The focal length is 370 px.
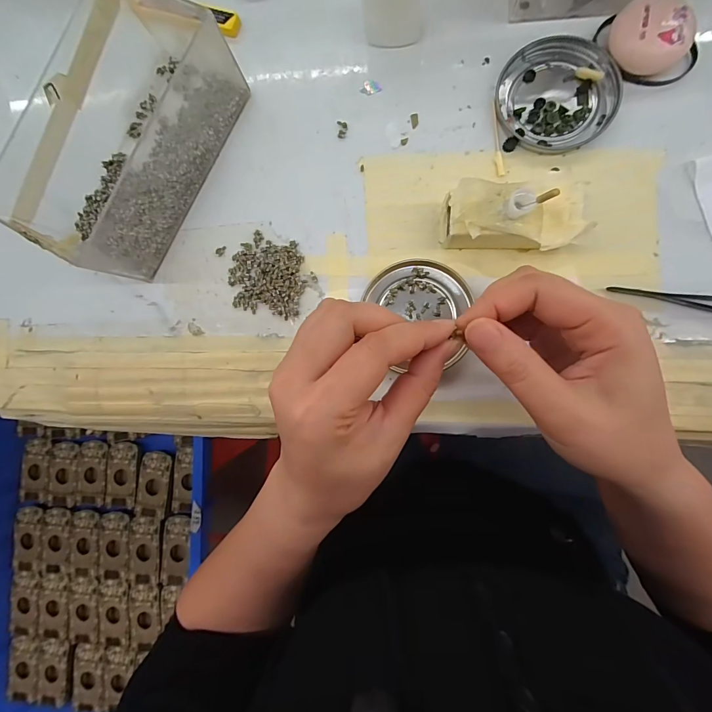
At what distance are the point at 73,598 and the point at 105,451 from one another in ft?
0.740

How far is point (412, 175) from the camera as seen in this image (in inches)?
10.48

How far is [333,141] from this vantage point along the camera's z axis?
27.2 cm

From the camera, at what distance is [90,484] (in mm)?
593

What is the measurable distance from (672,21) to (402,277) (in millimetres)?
229

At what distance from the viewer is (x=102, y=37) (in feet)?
0.781

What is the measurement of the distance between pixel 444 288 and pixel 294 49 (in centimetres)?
22.5

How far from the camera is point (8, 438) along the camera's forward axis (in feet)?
1.923

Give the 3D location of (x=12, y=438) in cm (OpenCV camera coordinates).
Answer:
(-55.5, 12.9, 59.2)

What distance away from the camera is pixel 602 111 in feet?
0.826

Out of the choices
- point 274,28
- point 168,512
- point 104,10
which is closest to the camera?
point 104,10

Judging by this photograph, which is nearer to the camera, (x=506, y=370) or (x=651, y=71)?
(x=506, y=370)

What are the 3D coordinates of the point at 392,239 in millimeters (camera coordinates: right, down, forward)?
(27, -88, 269)

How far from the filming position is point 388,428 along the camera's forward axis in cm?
18.2

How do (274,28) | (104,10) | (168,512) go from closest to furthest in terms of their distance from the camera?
(104,10)
(274,28)
(168,512)

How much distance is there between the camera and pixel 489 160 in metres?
0.259

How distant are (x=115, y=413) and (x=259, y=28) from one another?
32.9cm

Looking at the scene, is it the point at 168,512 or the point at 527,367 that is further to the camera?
the point at 168,512

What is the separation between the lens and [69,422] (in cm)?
30.6

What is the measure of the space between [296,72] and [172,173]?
0.415 feet

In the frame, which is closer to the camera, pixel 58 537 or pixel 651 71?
pixel 651 71

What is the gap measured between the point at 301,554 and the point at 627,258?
0.923ft

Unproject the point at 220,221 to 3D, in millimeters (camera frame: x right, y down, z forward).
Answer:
(-107, -107, 281)
